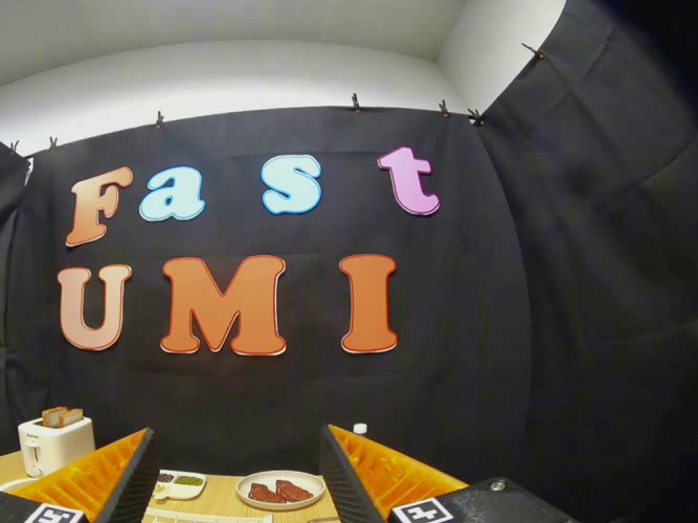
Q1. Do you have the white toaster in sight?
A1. yep

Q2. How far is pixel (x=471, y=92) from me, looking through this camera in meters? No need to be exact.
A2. 1.73 m

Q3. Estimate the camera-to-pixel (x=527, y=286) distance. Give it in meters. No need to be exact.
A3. 0.99 m

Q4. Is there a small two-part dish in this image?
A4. yep

